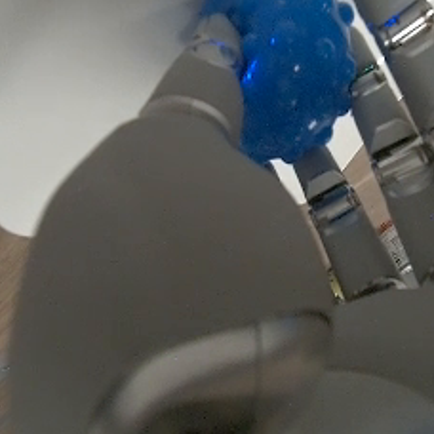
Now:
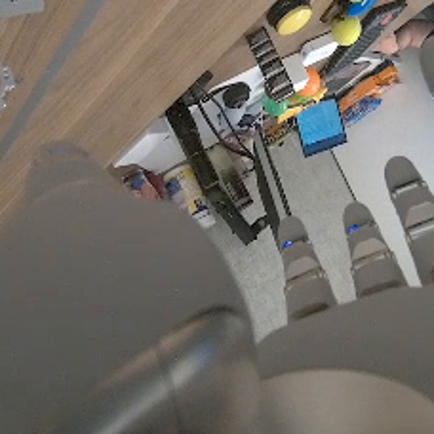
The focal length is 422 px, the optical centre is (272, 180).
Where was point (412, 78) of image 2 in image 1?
hidden
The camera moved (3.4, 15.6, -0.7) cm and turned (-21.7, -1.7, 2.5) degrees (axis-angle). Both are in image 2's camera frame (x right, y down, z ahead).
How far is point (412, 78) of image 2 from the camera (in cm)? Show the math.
In image 1: hidden, so can't triangulate
Depth ≈ 224.1 cm
